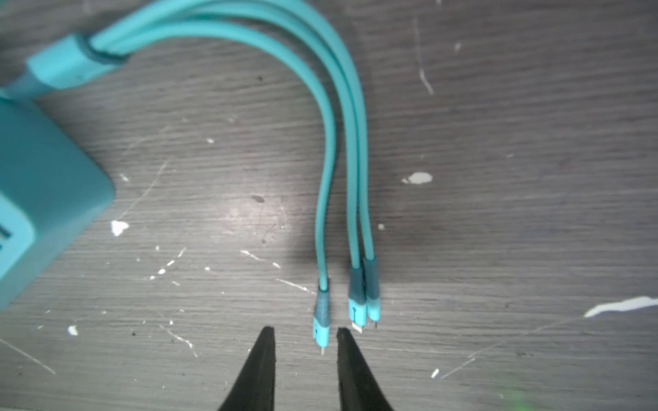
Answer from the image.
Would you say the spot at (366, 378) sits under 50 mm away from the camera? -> No
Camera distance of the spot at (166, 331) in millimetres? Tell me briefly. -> Maybe 142 mm.
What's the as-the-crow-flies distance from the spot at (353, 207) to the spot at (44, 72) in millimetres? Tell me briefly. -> About 108 mm.
